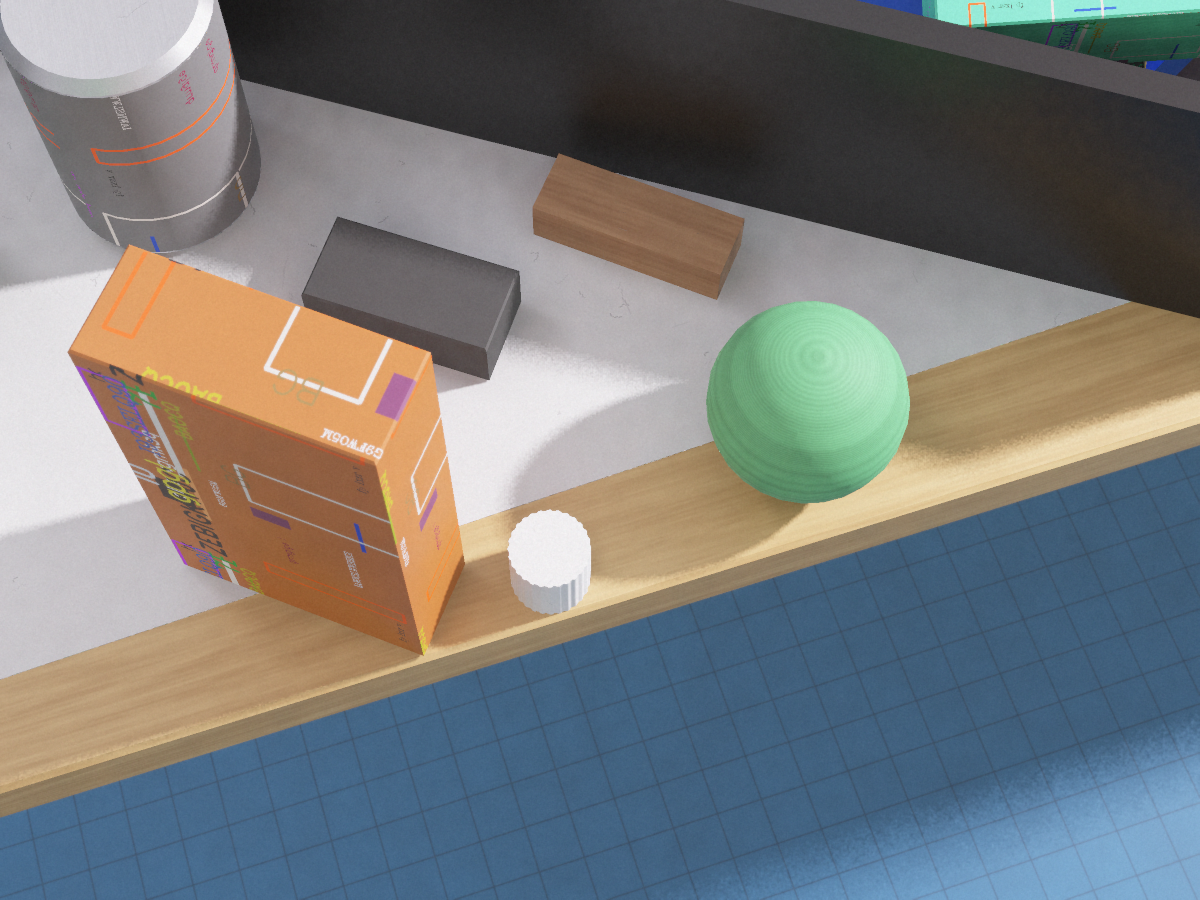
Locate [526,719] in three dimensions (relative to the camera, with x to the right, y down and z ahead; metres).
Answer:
(-0.055, 0.203, 1.410)

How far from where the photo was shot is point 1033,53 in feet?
1.985

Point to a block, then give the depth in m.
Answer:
[637, 226], 0.694 m

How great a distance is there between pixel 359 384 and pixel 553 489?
17.7 cm

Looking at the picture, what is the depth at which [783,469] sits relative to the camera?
2.045 ft

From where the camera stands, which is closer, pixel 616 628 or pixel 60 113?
pixel 60 113

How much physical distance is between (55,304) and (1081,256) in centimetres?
38.2

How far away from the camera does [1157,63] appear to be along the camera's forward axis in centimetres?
71.7

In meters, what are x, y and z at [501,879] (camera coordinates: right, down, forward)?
(-0.072, 0.313, 1.361)

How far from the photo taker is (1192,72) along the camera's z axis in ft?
2.440

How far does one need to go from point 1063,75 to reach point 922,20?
0.160 ft

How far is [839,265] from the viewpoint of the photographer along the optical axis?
71.0cm

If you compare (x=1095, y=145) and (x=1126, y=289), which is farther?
(x=1126, y=289)

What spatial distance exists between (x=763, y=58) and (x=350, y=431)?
22.4cm

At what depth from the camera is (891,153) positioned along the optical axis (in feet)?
2.175

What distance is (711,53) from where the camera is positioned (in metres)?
0.640

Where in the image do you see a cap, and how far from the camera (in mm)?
(549, 561), 631 mm

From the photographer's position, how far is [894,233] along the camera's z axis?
0.709 metres

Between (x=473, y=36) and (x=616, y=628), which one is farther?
(x=616, y=628)
